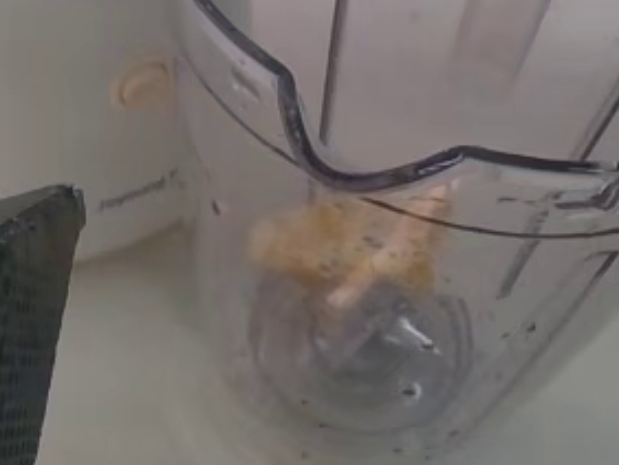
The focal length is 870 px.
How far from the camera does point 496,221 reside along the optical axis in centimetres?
13.4

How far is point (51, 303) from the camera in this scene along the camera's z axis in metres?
0.090

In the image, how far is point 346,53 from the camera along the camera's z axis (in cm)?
26.4

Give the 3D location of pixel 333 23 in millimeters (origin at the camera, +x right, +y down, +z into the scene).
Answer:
(7, -62, 254)

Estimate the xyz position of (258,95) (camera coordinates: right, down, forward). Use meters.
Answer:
(-0.008, -0.021, 0.133)

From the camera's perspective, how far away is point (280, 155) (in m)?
0.139

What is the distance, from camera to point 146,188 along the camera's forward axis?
29.1 cm

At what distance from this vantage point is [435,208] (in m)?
0.133

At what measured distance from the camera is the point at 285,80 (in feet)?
0.416

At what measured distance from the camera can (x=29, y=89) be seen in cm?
24.7

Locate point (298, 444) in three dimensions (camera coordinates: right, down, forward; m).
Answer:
(-0.004, 0.065, 0.280)

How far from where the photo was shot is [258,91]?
0.132 meters
